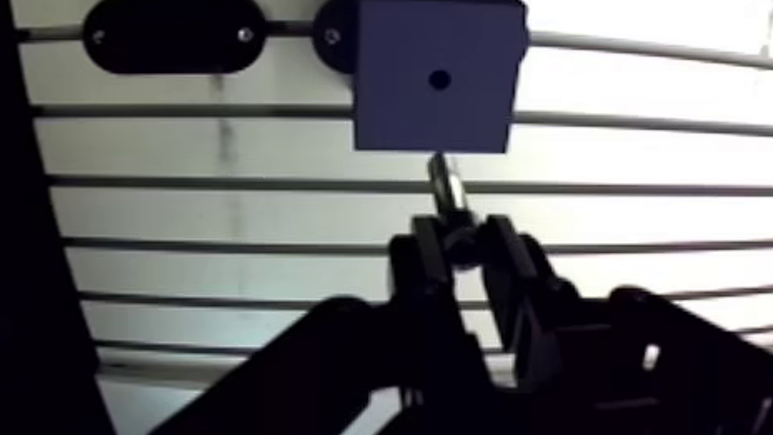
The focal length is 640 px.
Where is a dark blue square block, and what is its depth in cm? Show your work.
Pixel: (443, 15)
Edge pixels: (356, 57), (519, 62)
Apparent size = √((519 − 356)² + (62 − 57)²) = 163 px
Physical size ≈ 7.4 cm
Depth = focal length × physical size ÷ apparent size = 640 × 7.4 ÷ 163 = 29.1 cm
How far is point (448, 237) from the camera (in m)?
0.169
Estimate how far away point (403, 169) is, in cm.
39.0
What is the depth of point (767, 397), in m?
0.094
